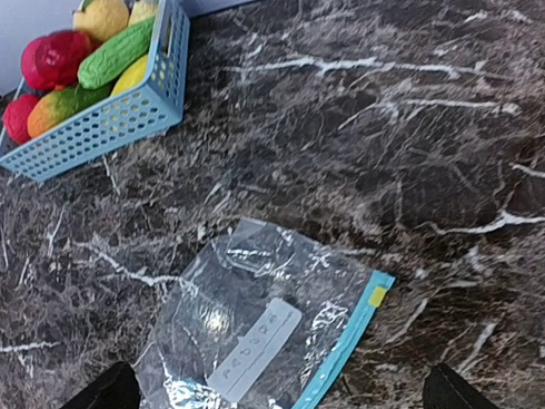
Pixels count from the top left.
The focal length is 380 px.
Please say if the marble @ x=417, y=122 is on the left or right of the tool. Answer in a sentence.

I'm going with right.

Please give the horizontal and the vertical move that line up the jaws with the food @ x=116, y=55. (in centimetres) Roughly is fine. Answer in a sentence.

Shift it 19 centimeters to the left and 6 centimeters up.

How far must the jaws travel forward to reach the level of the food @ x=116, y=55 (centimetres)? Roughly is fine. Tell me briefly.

35 centimeters along the approach axis.

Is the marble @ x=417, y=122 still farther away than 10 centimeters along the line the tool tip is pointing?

Yes.

